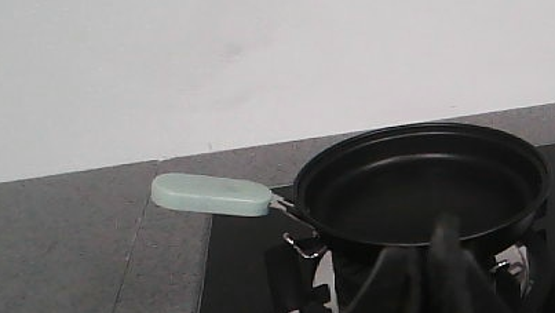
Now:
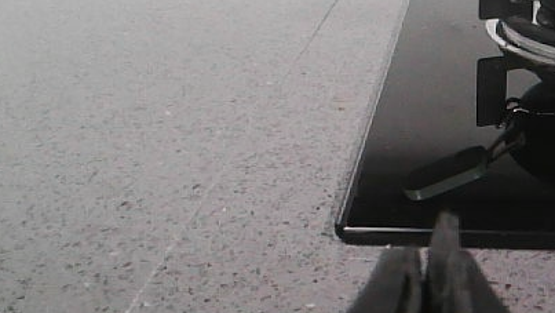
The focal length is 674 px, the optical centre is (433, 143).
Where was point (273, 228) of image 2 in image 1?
out of view
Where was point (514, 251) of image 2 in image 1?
out of view
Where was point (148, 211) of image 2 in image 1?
out of view
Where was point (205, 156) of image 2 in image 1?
out of view
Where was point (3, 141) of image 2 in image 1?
out of view
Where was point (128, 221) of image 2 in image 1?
out of view
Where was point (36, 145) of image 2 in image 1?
out of view
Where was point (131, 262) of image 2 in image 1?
out of view
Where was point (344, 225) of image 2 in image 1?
out of view
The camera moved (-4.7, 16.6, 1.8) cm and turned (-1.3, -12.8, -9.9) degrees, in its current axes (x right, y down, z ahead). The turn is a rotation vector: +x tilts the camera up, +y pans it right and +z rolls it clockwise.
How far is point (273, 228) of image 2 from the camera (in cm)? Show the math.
In image 1: out of view, so can't triangulate
Estimated depth ~ 25.7 cm
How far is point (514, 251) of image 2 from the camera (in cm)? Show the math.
In image 1: out of view, so can't triangulate
Estimated depth ~ 24.1 cm
